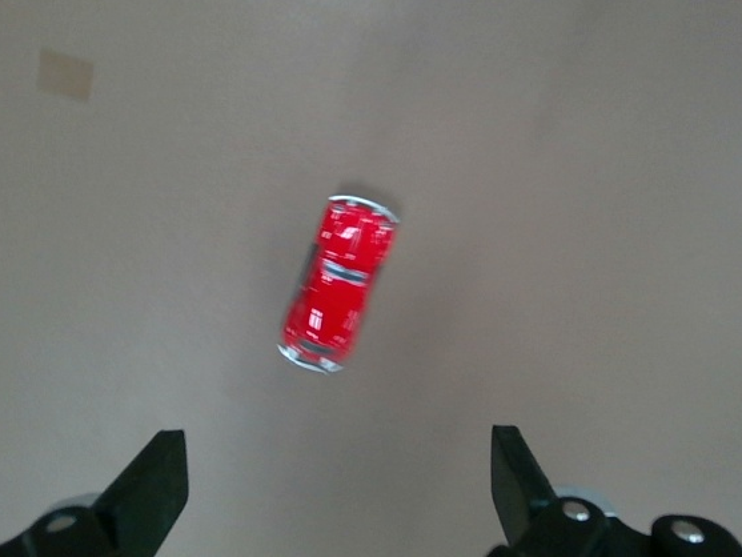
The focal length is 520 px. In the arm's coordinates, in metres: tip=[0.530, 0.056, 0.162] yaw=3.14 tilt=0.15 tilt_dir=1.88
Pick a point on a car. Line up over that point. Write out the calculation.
Car: pixel (357, 231)
Spot straight below the gripper: (345, 290)
Error right in the image: about 0.009 m
Error up in the image: about 0.035 m
Image right, in the arm's axes = (cos(yaw), sin(yaw)) = (cos(3.14), sin(3.14)) = (-1.000, 0.002)
Image up, in the arm's axes = (-sin(yaw), cos(yaw)) = (-0.002, -1.000)
Move = error right * image right + error up * image up = 0.009 * (-1.000, 0.002) + 0.035 * (-0.002, -1.000) = (-0.009, -0.035) m
Goal = tip + move = (0.530, 0.056) + (-0.009, -0.035) = (0.521, 0.021) m
Distance to move = sqrt((-0.009)^2 + (-0.035)^2) = 0.036 m
Lined up already (within 0.02 m)? 0.036 >= 0.02, so no
